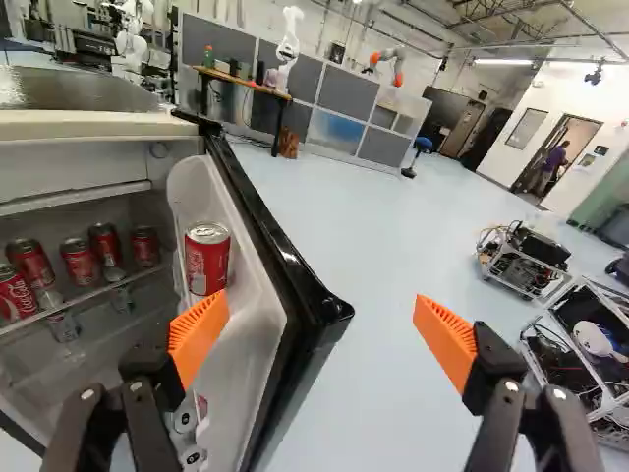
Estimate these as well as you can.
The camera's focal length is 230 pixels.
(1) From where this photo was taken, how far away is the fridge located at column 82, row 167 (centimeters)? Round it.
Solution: approximately 40 cm
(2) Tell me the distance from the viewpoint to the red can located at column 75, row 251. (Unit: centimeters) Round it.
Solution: approximately 49 cm
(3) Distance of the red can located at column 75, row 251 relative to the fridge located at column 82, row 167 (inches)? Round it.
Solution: approximately 8 in
